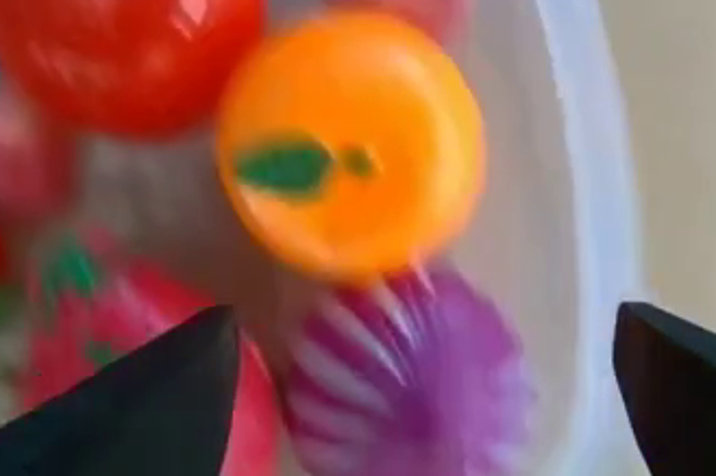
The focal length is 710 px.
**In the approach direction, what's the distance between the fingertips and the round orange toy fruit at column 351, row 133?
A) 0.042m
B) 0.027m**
B

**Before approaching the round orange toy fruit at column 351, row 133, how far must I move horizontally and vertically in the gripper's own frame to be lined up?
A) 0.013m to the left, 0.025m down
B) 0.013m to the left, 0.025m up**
B

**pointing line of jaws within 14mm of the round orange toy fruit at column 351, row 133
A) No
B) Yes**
A

